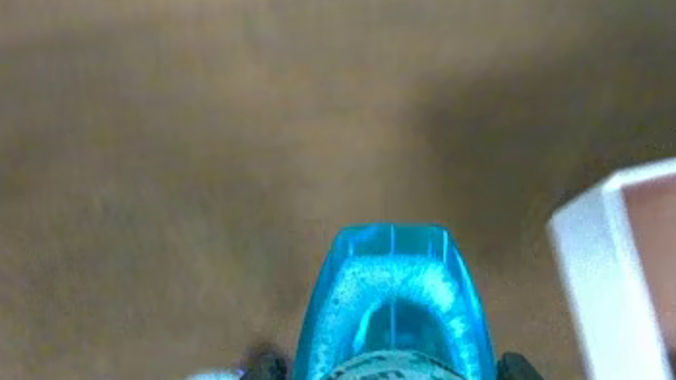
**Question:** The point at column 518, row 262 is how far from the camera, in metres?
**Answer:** Close to 0.309m.

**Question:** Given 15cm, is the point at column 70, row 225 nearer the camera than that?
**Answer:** no

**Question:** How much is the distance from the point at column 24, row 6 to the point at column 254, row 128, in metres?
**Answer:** About 0.157m apart.

